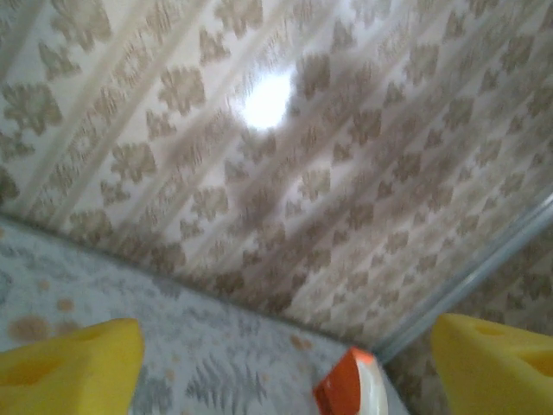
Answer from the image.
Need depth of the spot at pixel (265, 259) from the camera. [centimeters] 69.5 centimeters
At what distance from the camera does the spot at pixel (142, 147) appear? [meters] 0.506 meters
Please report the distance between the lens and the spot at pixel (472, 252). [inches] 34.9 inches
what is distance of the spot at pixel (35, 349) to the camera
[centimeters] 7.2 centimeters
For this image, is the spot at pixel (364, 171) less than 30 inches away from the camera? Yes
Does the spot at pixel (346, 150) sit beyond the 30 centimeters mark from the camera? Yes
